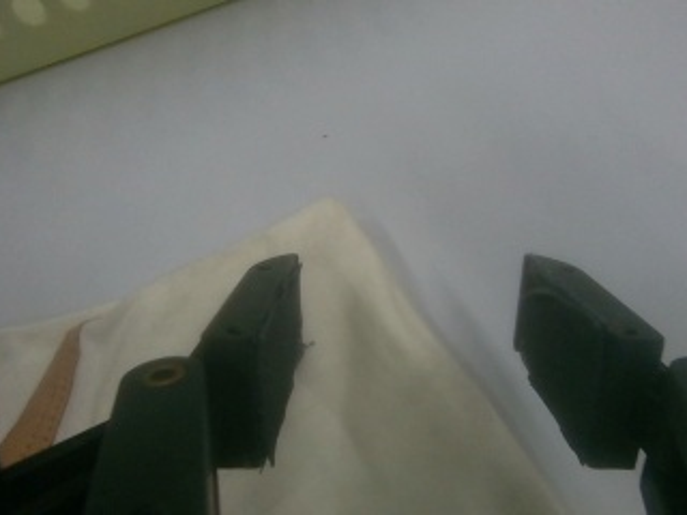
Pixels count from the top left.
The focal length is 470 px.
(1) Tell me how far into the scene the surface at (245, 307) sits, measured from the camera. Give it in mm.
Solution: About 80 mm.
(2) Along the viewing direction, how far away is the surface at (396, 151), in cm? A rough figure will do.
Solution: About 15 cm.
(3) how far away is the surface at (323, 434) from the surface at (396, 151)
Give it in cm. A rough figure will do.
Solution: About 9 cm.
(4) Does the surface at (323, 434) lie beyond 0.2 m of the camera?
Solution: Nope.
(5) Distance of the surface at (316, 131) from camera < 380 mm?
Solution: Yep.
